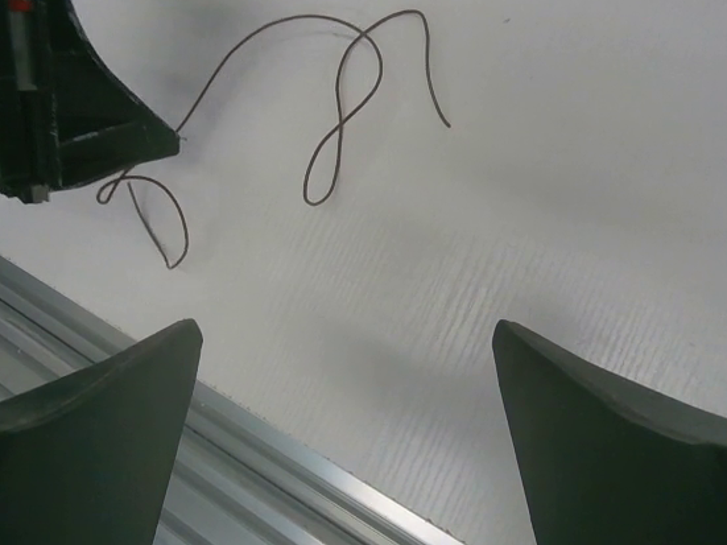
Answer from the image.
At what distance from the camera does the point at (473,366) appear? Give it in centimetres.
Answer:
27.2 centimetres
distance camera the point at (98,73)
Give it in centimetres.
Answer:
22.6 centimetres
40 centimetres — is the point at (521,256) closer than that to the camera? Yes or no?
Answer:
Yes
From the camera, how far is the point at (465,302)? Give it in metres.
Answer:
0.277 metres
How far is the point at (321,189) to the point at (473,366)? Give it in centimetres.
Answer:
13.4 centimetres
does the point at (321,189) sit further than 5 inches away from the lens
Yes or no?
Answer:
Yes
